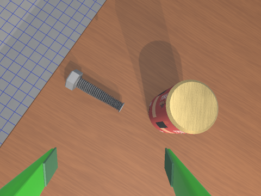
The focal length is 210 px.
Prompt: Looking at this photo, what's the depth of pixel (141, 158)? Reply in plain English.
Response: Pixel (141, 158) is at a depth of 15 inches.

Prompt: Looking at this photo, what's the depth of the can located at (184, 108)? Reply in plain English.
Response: The can located at (184, 108) is at a depth of 11 inches.

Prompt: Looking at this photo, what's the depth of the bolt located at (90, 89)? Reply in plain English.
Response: The bolt located at (90, 89) is at a depth of 14 inches.

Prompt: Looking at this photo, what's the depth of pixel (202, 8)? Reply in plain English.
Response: Pixel (202, 8) is at a depth of 17 inches.

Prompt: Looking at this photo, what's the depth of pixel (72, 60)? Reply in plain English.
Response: Pixel (72, 60) is at a depth of 15 inches.

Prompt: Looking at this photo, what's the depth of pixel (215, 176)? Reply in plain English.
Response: Pixel (215, 176) is at a depth of 15 inches.

